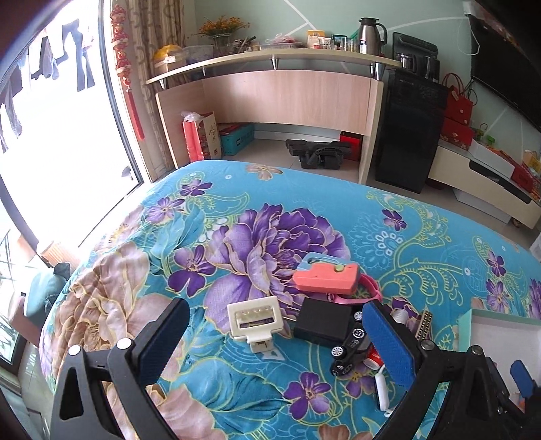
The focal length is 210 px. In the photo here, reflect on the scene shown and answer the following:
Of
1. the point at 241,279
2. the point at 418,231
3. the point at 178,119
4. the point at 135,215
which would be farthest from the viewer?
the point at 178,119

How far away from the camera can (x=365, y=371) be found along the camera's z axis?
0.164 m

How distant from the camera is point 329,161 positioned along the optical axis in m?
1.118

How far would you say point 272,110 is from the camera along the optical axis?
1226 millimetres

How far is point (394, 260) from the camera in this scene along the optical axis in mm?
248

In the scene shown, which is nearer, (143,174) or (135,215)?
(135,215)

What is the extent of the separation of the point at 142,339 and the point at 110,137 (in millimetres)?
1740

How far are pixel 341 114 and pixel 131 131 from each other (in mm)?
1363

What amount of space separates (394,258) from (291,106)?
4.184ft

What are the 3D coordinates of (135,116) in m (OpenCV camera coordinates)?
(-0.871, -0.762, 0.911)

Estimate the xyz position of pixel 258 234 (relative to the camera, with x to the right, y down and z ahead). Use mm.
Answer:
(-23, -6, 292)

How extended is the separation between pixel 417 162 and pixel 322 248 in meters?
1.115

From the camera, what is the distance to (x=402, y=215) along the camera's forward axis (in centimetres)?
29.9

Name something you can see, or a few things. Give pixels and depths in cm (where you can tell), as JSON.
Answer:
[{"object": "black box", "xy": [323, 321], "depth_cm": 18.2}, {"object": "cream plastic clip", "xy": [254, 320], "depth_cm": 18.7}, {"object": "pink band", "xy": [367, 292]}, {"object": "black toy car", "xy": [352, 345], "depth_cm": 15.8}]

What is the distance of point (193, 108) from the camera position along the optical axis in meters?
1.191

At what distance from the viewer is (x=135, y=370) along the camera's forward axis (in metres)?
0.052

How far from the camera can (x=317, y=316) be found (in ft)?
0.611

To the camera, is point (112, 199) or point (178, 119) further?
point (112, 199)
